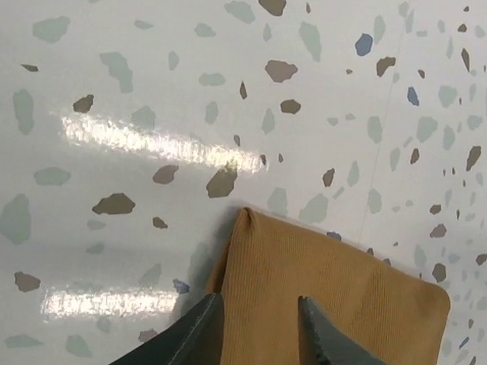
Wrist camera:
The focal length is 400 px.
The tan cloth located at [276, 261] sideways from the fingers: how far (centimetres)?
right: 0.6
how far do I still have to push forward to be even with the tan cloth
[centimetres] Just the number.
6.6
